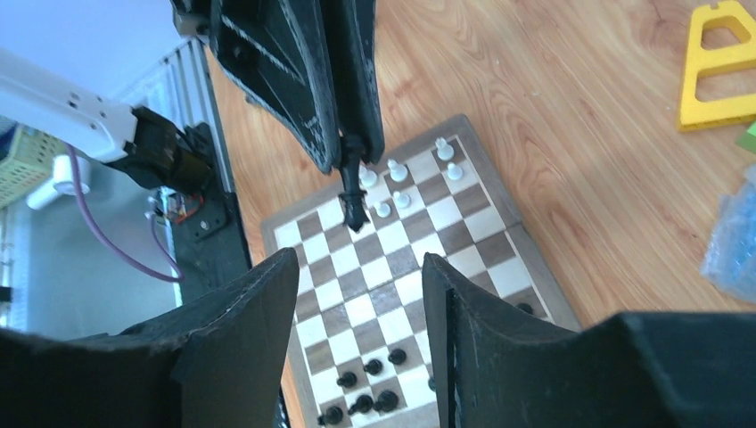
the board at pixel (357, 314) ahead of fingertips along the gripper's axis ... 96 millimeters
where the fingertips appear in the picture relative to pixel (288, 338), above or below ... Above
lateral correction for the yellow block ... Right: 336 millimeters
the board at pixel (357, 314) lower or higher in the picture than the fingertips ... Lower
